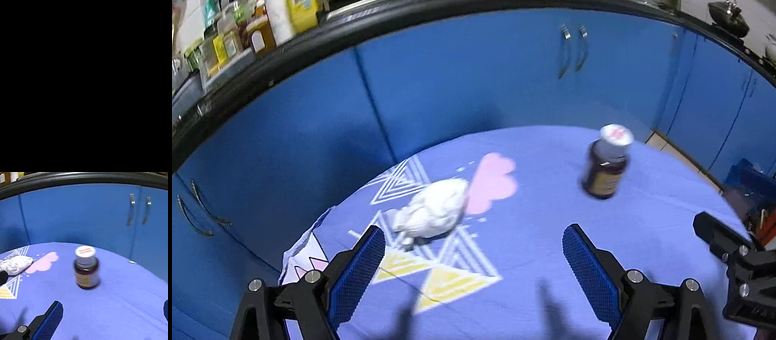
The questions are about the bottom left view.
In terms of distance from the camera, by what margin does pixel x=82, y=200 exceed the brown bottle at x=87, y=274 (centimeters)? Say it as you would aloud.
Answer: Sixteen centimetres
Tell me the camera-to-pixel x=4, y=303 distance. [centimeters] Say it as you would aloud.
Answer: Twenty-one centimetres
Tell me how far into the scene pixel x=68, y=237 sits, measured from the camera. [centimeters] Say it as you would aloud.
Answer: Forty-four centimetres
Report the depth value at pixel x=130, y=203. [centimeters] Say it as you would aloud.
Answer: Thirty-eight centimetres
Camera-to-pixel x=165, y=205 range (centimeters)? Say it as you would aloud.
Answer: Thirty-nine centimetres
